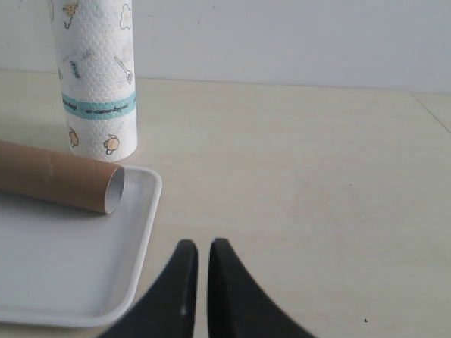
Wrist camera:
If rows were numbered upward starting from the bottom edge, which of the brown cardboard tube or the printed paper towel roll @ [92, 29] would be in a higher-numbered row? the printed paper towel roll
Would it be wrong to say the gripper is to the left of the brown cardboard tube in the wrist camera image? yes
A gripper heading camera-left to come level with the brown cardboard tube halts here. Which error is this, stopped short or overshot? stopped short
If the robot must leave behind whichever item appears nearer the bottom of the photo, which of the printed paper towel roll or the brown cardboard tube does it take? the printed paper towel roll
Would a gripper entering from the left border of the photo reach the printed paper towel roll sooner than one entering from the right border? yes
